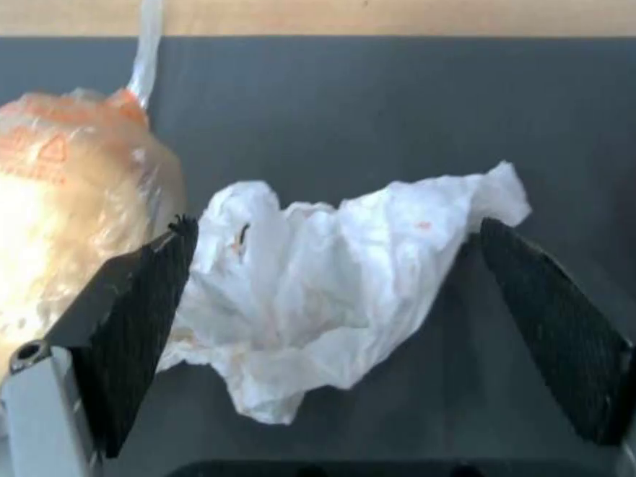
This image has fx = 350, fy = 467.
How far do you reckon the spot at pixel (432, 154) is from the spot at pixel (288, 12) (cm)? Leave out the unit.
12.5

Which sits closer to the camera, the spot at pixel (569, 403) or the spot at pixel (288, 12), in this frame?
spot at pixel (569, 403)

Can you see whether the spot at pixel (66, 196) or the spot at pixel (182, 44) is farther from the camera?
spot at pixel (182, 44)

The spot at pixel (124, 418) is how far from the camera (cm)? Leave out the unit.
8.0

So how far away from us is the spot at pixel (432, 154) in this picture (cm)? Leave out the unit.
16.6

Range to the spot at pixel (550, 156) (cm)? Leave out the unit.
16.3

